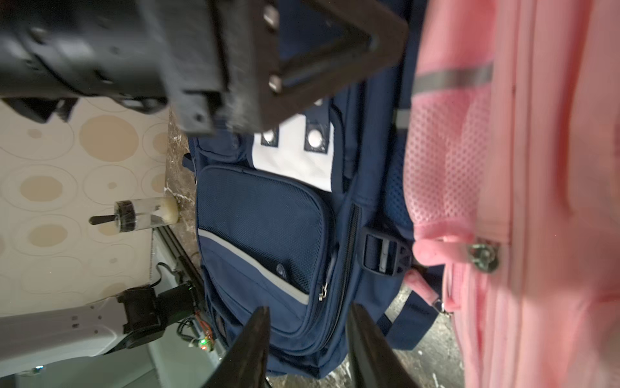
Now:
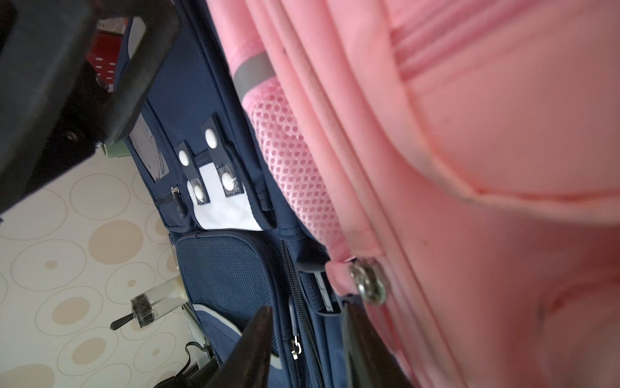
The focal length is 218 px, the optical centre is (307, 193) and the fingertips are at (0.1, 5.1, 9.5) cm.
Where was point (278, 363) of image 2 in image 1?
[306, 299]
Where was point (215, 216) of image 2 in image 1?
[278, 162]
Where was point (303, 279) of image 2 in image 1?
[370, 241]
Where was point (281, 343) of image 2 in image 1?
[314, 284]
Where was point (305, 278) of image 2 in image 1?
[372, 241]
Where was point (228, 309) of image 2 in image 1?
[247, 245]
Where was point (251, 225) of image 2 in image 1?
[320, 183]
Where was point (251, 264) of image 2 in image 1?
[304, 215]
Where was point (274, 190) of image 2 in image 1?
[367, 165]
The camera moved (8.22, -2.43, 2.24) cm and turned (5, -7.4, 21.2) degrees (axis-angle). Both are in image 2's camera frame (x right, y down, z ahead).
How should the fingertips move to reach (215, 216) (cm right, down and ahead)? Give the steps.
Match in image 1: (278, 162)
Lens distortion: small
Without the rotation = (278, 162) rotated by (-5, 7.4, -21.2) degrees = (300, 188)
Parallax in x = 300 - 215 = 85 px
Pixels from centre = 300 - 307 = -7 px
Depth = (focal length * move right - pixels from centre * move ahead) / parallax = (218 * 8.22 - (-7) * 2.24) / 85 = (1791.96 - (-15.68)) / 85 = 1807.64 / 85 = 21.3 cm
Right of the camera = (x - centre x) * depth / focal length = (215 - 307) * 21.3 / 218 = -9.0 cm
Down from the camera = (y - centre y) * depth / focal length = (216 - 193) * 21.3 / 218 = 2.2 cm
Offset = (right, down, depth) - fingertips = (-9.0, 2.2, 21.3) - (0.1, 5.1, 9.5) = (-9.1, -2.9, 11.8) cm
Between the fingers? no
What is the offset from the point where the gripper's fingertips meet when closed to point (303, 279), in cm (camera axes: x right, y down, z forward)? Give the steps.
Match in image 1: (370, 241)
Lens distortion: small
Without the rotation = (370, 241) rotated by (-5, 7.4, -21.2) degrees = (421, 230)
Parallax in x = 421 - 303 = 118 px
Pixels from centre = 421 - 307 = 114 px
Depth = (focal length * move right - pixels from centre * move ahead) / parallax = (218 * 8.22 - 114 * 2.24) / 118 = (1791.96 - 255.36) / 118 = 1536.6 / 118 = 13.0 cm
Right of the camera: about -0.3 cm
Down from the camera: about 4.8 cm
Offset = (right, down, depth) - fingertips = (-0.3, 4.8, 13.0) - (0.1, 5.1, 9.5) = (-0.4, -0.3, 3.5) cm
Between the fingers? no
